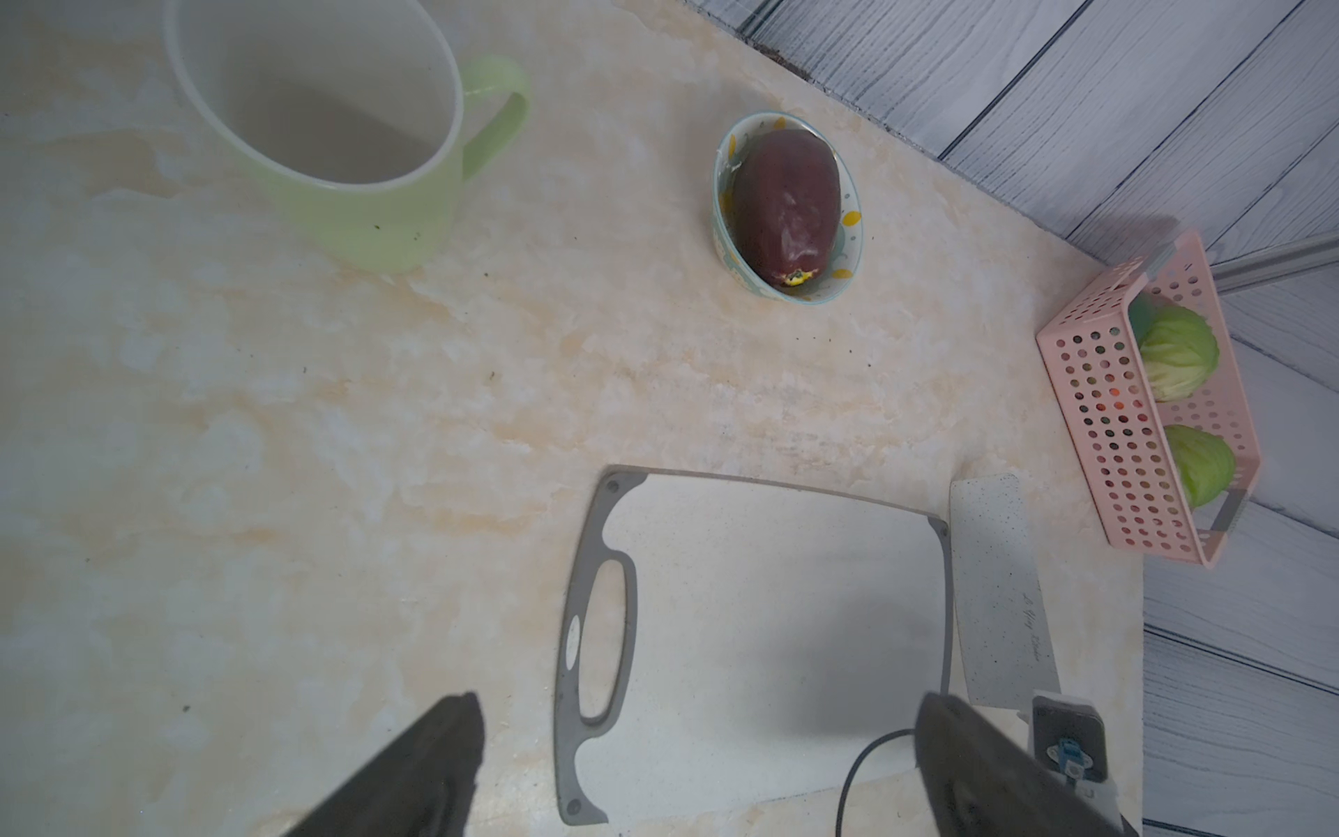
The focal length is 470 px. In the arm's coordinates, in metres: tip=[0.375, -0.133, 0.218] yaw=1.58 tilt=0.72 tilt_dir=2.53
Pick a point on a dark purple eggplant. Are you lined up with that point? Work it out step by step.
Dark purple eggplant: at (788, 190)
Spot straight below the gripper: (525, 560)
Offset right in the image ~ 0.136 m
Offset up in the image ~ 0.208 m
Image right, in the arm's axes = (cos(yaw), sin(yaw)) = (cos(1.58), sin(1.58)) = (-0.009, 1.000)
Image up, in the arm's axes = (-sin(yaw), cos(yaw)) = (-1.000, -0.009)
Move = offset right * image right + offset up * image up = 0.136 * (-0.009, 1.000) + 0.208 * (-1.000, -0.009) = (-0.209, 0.134) m
Target = tip + move = (0.375, -0.133) + (-0.209, 0.134) = (0.166, 0.001) m
Length of the move = sqrt((-0.209)**2 + 0.134**2) = 0.248 m
Lined up (within 0.02 m)? 0.248 >= 0.02, so no
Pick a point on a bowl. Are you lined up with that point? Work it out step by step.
Bowl: at (760, 123)
Spot straight below the gripper: (525, 560)
Offset right in the image ~ 0.130 m
Offset up in the image ~ 0.259 m
Image right, in the arm's axes = (cos(yaw), sin(yaw)) = (cos(1.58), sin(1.58)) = (-0.009, 1.000)
Image up, in the arm's axes = (-sin(yaw), cos(yaw)) = (-1.000, -0.009)
Move = offset right * image right + offset up * image up = 0.130 * (-0.009, 1.000) + 0.259 * (-1.000, -0.009) = (-0.260, 0.128) m
Target = tip + move = (0.375, -0.133) + (-0.260, 0.128) = (0.115, -0.005) m
Length of the move = sqrt((-0.260)**2 + 0.128**2) = 0.290 m
Lined up (within 0.02 m)? 0.290 >= 0.02, so no
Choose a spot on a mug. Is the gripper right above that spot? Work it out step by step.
Mug: at (276, 82)
Spot straight below the gripper: (525, 560)
Offset right in the image ~ -0.109 m
Offset up in the image ~ 0.188 m
Image right, in the arm's axes = (cos(yaw), sin(yaw)) = (cos(1.58), sin(1.58)) = (-0.009, 1.000)
Image up, in the arm's axes = (-sin(yaw), cos(yaw)) = (-1.000, -0.009)
Move = offset right * image right + offset up * image up = -0.109 * (-0.009, 1.000) + 0.188 * (-1.000, -0.009) = (-0.187, -0.111) m
Target = tip + move = (0.375, -0.133) + (-0.187, -0.111) = (0.188, -0.244) m
Length of the move = sqrt((-0.187)**2 + (-0.111)**2) = 0.217 m
Lined up (within 0.02 m)? 0.217 >= 0.02, so no
